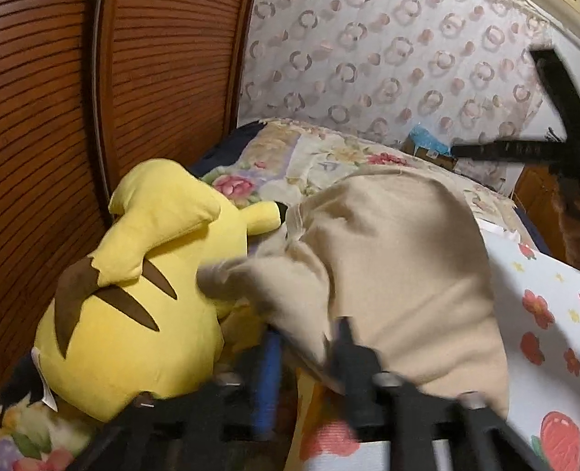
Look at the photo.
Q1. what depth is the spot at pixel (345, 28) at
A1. 1.39m

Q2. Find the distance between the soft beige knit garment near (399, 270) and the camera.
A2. 0.15m

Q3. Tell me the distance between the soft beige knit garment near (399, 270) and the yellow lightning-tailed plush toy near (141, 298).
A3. 0.23m

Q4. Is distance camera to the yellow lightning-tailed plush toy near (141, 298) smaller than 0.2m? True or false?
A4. False

